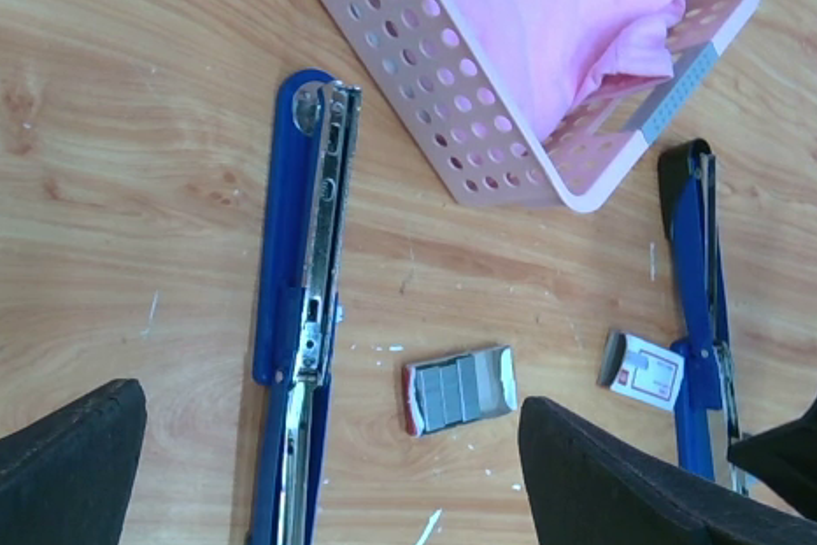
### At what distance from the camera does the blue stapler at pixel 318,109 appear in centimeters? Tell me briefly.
About 31.5 centimetres.

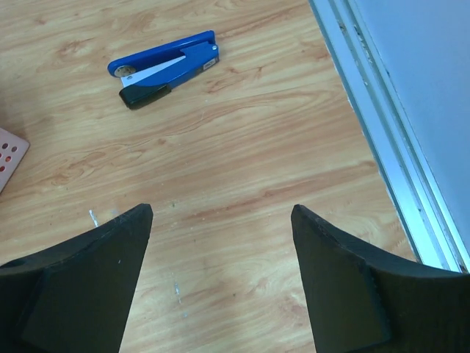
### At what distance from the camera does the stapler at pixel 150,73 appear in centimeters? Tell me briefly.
About 38.5 centimetres.

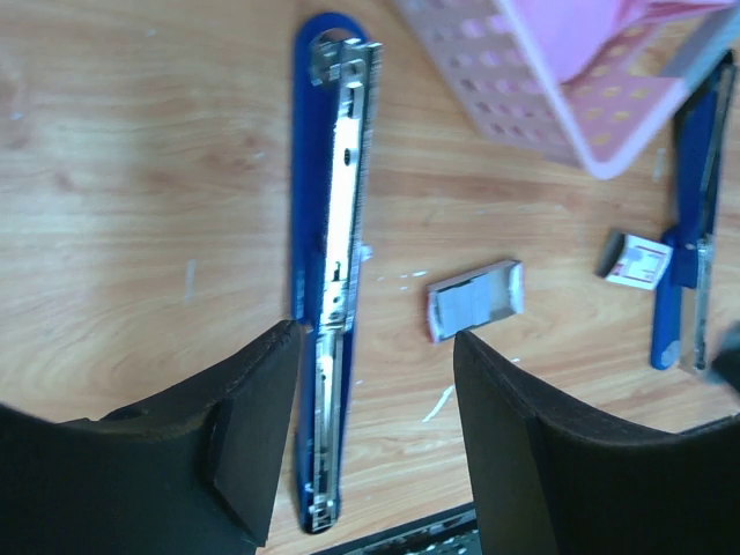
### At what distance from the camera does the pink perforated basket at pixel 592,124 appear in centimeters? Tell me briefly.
About 21.9 centimetres.

